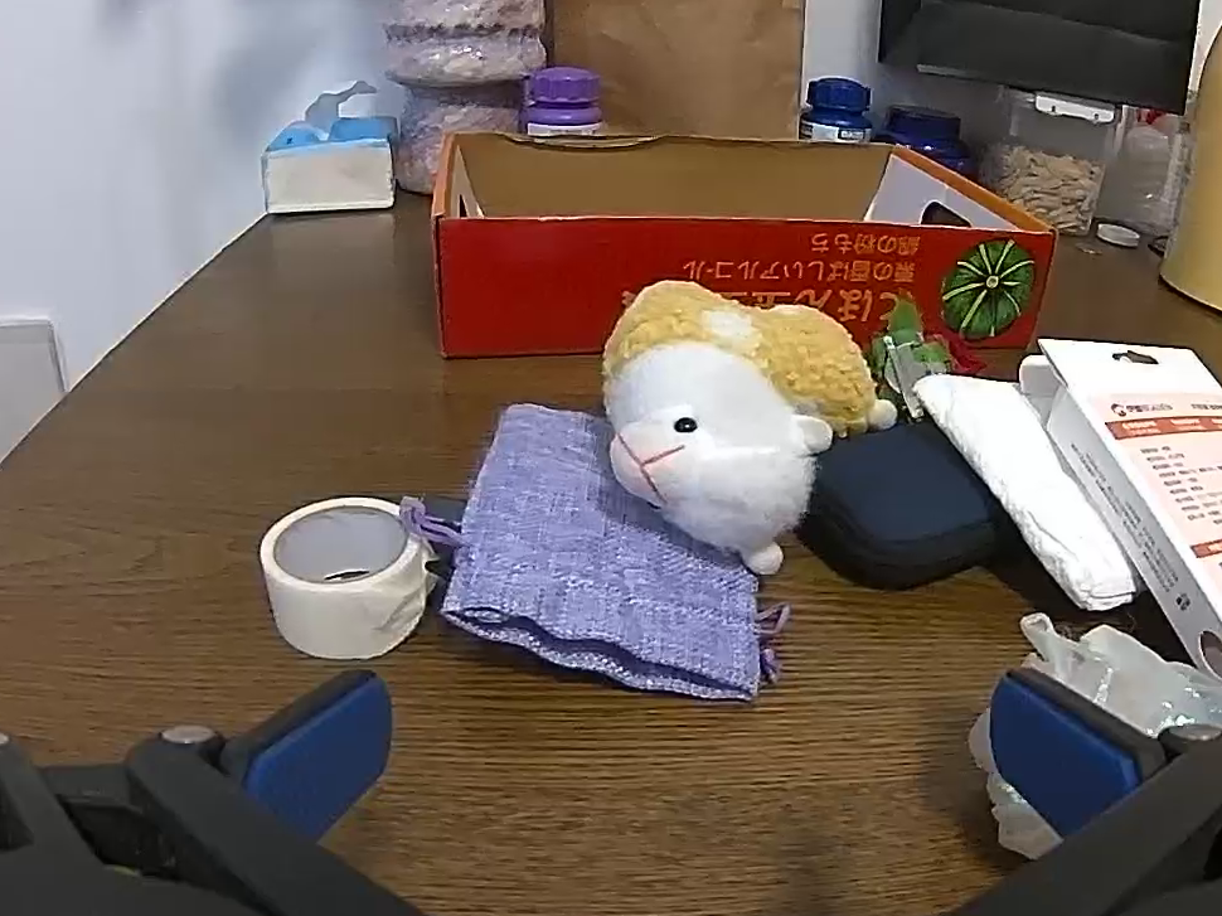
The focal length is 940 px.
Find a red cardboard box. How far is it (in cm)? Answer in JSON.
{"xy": [548, 238], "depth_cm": 42.4}
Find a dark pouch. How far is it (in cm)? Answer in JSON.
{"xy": [898, 510], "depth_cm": 31.0}
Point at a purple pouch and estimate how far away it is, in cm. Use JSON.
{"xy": [570, 568], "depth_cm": 26.7}
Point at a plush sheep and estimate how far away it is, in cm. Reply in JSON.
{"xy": [723, 397], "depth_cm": 28.8}
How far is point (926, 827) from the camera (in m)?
0.222
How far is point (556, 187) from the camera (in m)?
0.635
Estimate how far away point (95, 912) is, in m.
0.051
